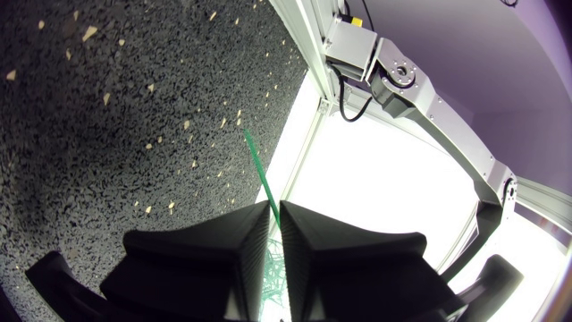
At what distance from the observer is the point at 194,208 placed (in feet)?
0.50

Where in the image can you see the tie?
(257, 165)

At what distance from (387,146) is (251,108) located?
579mm

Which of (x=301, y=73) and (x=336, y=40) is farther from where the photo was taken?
(x=301, y=73)

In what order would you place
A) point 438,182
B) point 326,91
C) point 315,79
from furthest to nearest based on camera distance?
point 438,182 > point 326,91 > point 315,79

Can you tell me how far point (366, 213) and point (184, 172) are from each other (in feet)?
2.21

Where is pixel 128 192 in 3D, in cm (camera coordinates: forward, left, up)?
(8.2, 7.6, -2.1)

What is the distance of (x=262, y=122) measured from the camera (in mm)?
215

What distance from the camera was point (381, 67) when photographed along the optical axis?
21.2 cm

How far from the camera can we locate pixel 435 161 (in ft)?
1.81

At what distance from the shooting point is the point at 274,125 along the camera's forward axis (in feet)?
0.84

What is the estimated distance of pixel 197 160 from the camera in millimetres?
133

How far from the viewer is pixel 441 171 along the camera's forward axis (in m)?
0.55

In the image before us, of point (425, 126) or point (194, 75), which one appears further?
point (425, 126)

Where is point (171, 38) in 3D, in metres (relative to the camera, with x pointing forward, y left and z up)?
(0.071, 0.047, 0.049)

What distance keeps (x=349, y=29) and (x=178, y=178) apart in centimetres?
25.0

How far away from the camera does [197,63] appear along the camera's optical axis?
0.09m

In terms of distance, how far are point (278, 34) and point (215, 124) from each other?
9.7cm
